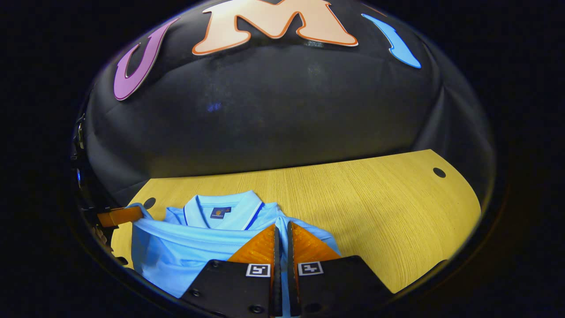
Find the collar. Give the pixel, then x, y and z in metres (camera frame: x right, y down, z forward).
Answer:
[220, 203], at (-0.128, 0.096, 0.260)

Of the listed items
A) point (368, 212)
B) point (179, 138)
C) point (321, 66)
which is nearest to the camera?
point (368, 212)

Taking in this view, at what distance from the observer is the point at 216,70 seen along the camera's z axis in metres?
0.19

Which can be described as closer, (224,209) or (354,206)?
(354,206)

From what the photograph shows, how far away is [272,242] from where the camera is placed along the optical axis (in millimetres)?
98

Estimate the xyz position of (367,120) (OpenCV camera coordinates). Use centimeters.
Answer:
(19.8, -11.2, 27.8)

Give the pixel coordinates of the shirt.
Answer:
(190, 247)

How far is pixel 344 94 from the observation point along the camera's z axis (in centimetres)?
24.3

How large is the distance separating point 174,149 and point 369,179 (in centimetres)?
46.2

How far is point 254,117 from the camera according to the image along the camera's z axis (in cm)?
26.0

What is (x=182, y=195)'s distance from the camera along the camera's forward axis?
27.7 centimetres

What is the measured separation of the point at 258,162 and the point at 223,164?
8.6cm

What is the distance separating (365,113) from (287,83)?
0.19 metres

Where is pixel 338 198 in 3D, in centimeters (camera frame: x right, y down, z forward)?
(9.9, 7.2, 23.0)

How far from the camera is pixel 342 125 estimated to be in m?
0.28

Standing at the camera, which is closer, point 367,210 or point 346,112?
point 367,210

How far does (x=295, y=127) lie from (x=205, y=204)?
10.57 inches

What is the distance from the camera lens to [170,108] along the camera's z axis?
0.708 feet

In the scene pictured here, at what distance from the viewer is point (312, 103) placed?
0.831 feet
